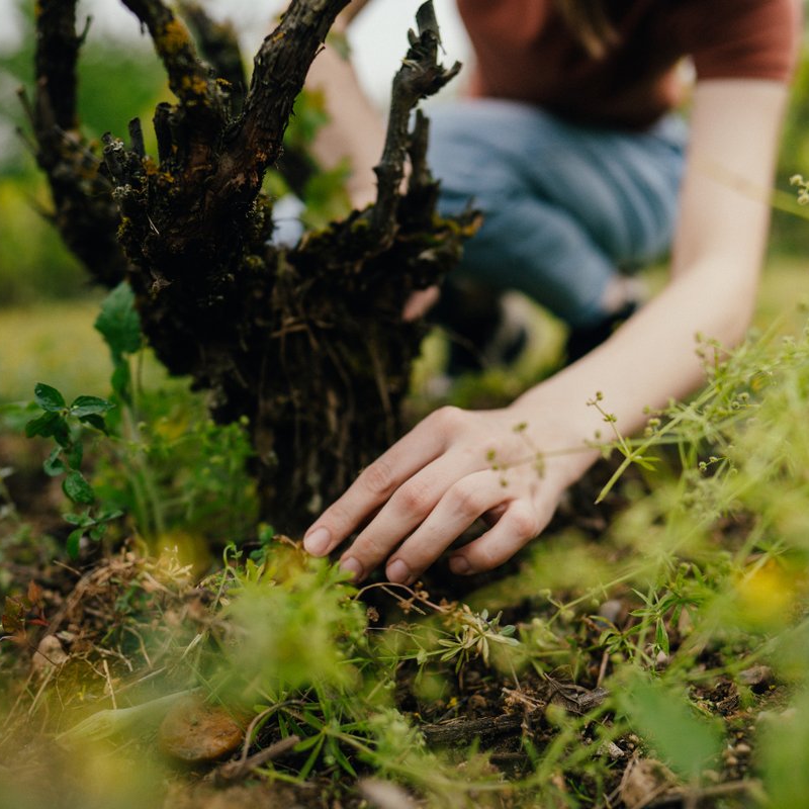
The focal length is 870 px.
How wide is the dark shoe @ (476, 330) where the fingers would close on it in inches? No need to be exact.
~4 inches

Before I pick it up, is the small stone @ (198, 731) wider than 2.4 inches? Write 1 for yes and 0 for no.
0

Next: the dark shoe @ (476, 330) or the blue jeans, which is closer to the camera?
the blue jeans

